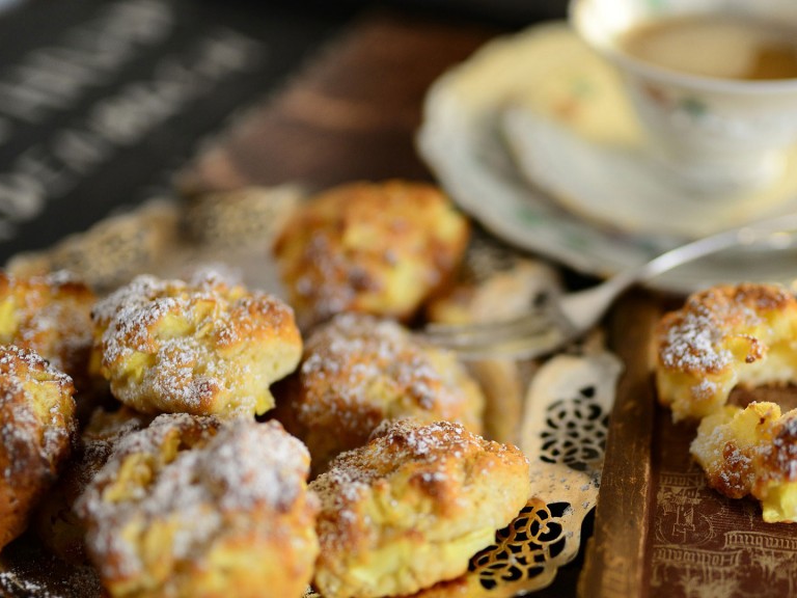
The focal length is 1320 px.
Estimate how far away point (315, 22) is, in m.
0.63
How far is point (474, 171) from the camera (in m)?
0.47
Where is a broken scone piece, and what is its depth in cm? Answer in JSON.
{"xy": [739, 348], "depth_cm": 34.9}
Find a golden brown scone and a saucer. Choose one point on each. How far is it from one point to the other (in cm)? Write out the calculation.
Golden brown scone: pixel (374, 384), depth ~ 35.5 cm
Saucer: pixel (616, 249), depth ~ 43.2 cm
Offset in the image plane ~ 8.3 cm
Depth offset = 43.2 - 35.5 = 7.7 cm
Straight-line distance = sqrt(offset in the image plane**2 + depth offset**2) = sqrt(8.3**2 + 7.7**2) = 11.3 cm
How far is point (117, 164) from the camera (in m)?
0.51
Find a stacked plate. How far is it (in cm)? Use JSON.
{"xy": [634, 211], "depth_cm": 44.9}
